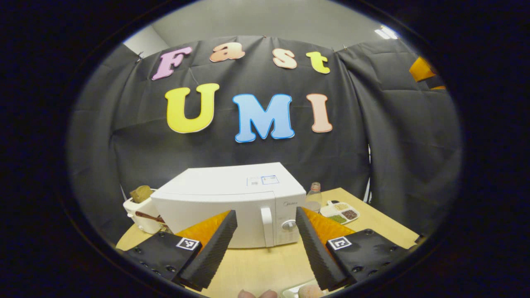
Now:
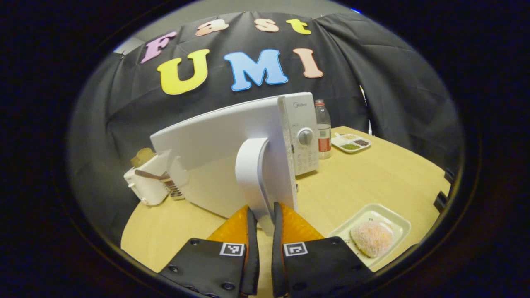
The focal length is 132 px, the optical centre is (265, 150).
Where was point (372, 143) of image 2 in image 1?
[361, 215]
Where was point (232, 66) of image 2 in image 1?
[240, 112]
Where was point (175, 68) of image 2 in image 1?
[182, 100]
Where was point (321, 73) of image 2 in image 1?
[330, 127]
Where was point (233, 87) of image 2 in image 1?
[237, 138]
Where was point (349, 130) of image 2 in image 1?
[344, 195]
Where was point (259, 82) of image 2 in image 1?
[264, 136]
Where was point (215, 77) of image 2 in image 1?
[222, 120]
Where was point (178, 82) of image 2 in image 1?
[183, 119]
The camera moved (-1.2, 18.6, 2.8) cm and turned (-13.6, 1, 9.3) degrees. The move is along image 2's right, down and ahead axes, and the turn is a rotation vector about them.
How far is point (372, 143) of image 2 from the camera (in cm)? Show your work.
Match in image 1: (361, 215)
Lens distortion: too large to triangulate
Depth ≈ 45.4 cm
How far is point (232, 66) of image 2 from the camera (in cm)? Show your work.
Match in image 1: (240, 112)
Lens distortion: too large to triangulate
Depth ≈ 62.3 cm
